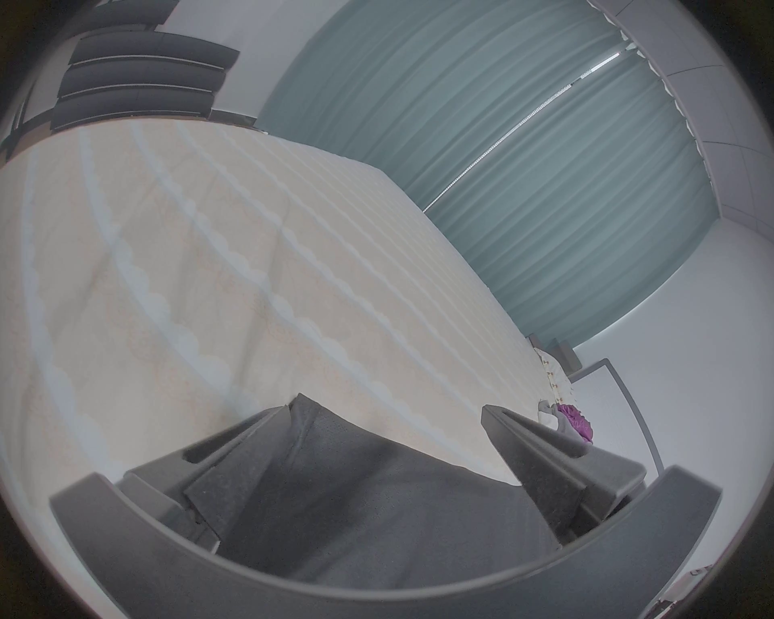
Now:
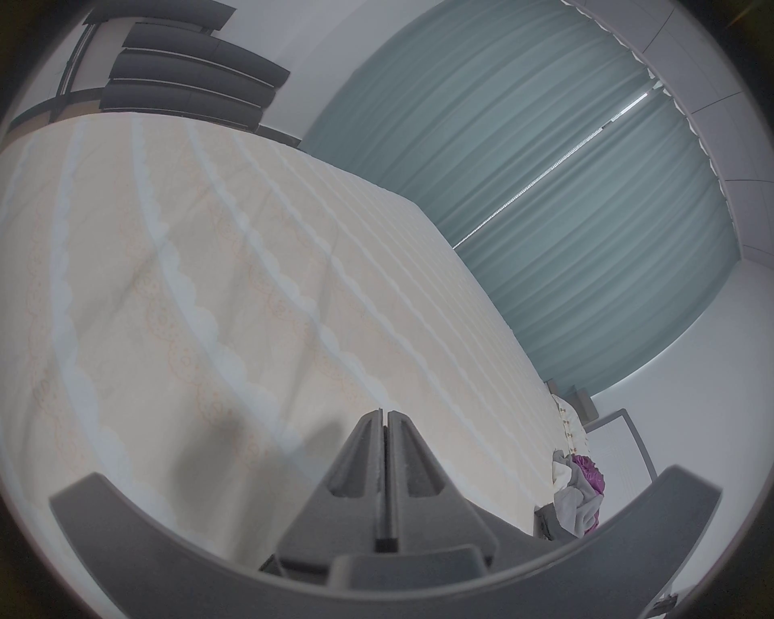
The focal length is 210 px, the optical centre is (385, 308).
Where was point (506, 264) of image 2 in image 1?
[479, 223]
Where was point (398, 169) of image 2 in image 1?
[361, 136]
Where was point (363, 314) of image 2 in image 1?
[317, 280]
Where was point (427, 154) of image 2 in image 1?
[390, 118]
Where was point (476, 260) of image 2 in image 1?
[449, 220]
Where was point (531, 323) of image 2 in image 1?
[508, 280]
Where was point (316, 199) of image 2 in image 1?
[266, 175]
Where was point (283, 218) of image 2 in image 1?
[230, 197]
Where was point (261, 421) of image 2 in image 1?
[217, 389]
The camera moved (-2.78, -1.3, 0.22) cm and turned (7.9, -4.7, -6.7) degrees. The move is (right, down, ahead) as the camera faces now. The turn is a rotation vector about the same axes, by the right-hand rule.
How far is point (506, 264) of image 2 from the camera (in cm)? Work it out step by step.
Same point in image 1: (479, 223)
Lens distortion: too large to triangulate
Estimated depth ≈ 127.0 cm
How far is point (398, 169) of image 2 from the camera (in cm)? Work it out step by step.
Same point in image 1: (361, 136)
Lens distortion: too large to triangulate
Estimated depth ≈ 136.6 cm
